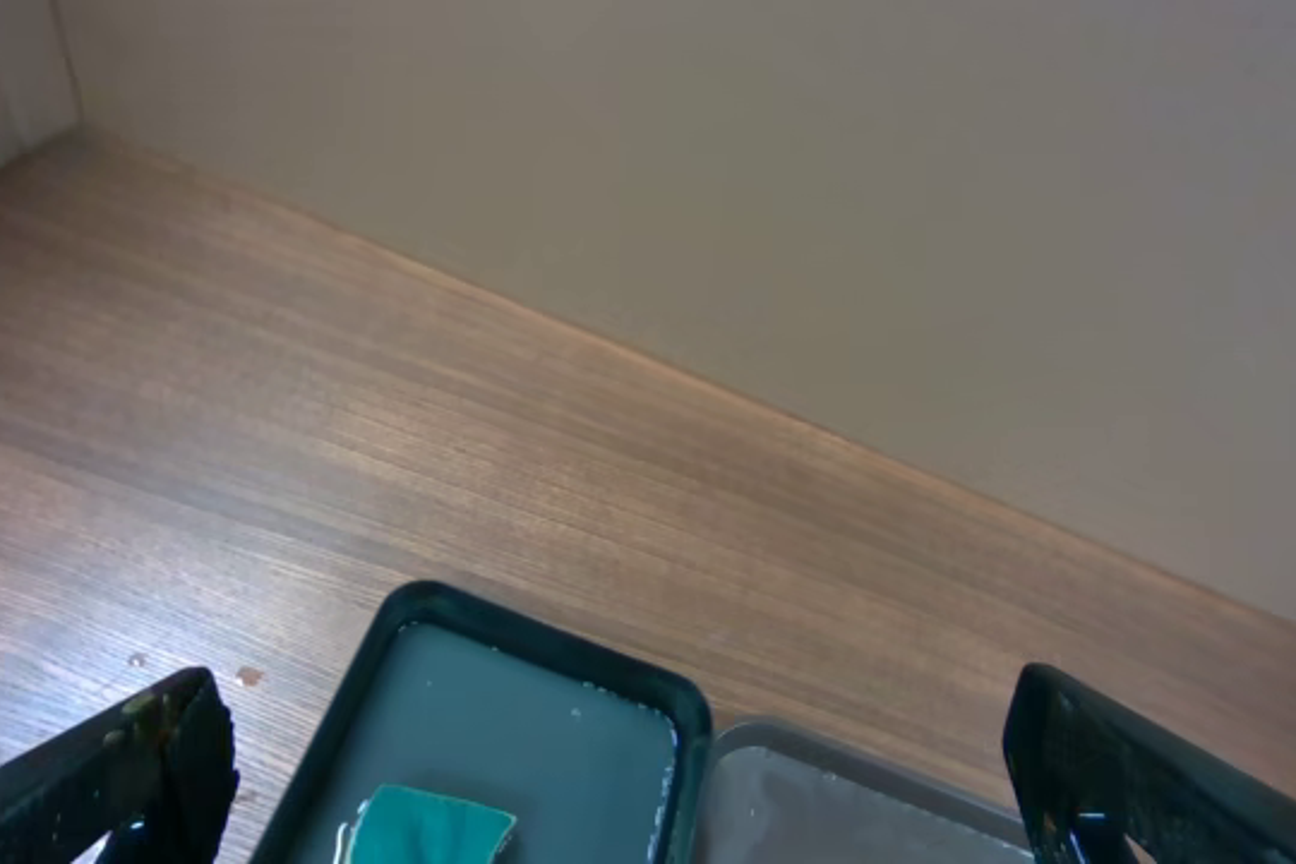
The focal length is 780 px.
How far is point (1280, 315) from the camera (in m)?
0.470
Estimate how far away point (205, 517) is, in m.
0.451
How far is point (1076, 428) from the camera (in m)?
0.568
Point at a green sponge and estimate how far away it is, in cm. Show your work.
Pixel: (418, 826)
Endpoints: (358, 824), (512, 824)
Size in pixels = 512 - 358 = 154 px
Physical size ~ 6.9 cm
Distance from the camera = focal length * physical size / size in pixels = 780 * 6.9 / 154 = 34.9 cm
